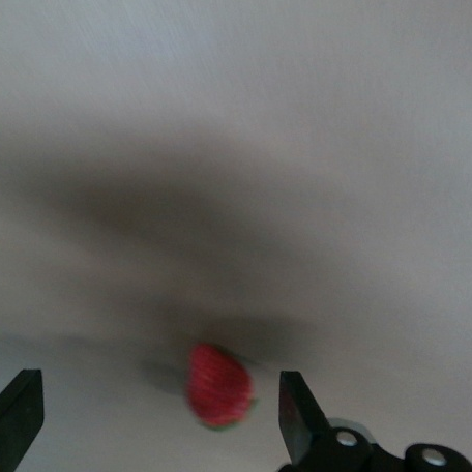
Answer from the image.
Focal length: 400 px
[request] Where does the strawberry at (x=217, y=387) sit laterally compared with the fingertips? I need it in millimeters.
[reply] Right 24 mm
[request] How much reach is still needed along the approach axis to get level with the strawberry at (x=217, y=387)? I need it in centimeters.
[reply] 1.8 cm
